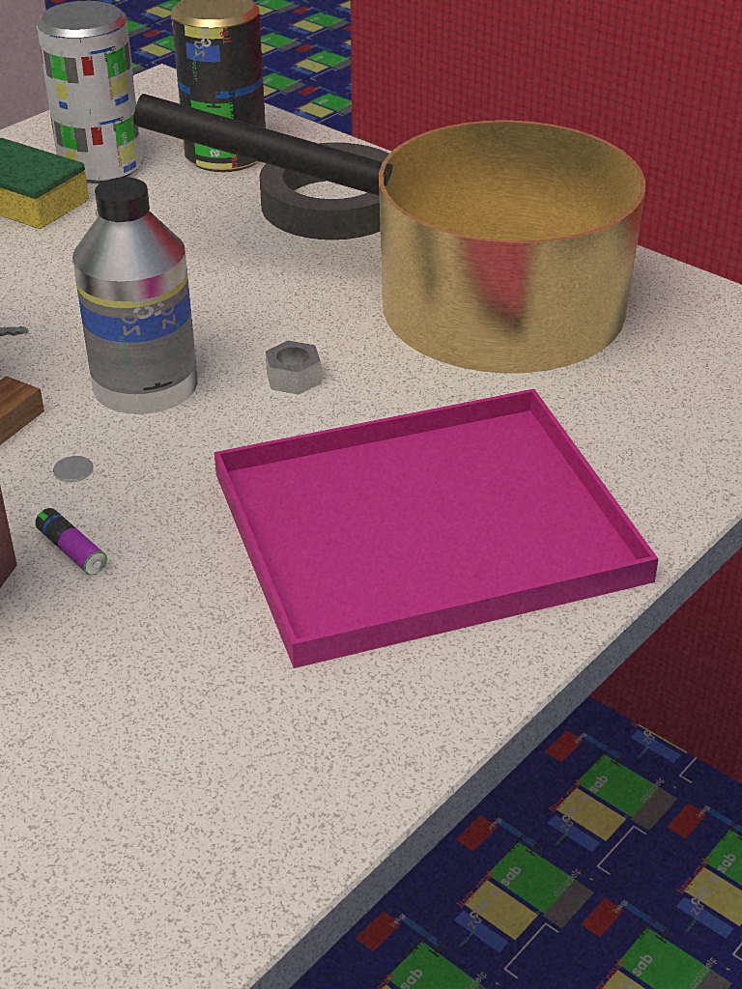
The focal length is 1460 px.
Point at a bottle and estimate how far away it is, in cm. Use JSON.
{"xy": [134, 304], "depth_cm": 84.5}
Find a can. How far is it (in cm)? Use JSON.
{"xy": [91, 87], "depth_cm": 107.9}
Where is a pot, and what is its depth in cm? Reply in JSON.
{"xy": [478, 196], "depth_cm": 102.6}
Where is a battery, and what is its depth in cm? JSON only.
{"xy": [71, 541], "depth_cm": 78.0}
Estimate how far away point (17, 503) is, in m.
0.827
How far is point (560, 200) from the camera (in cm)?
101.6
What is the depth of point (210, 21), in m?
1.069
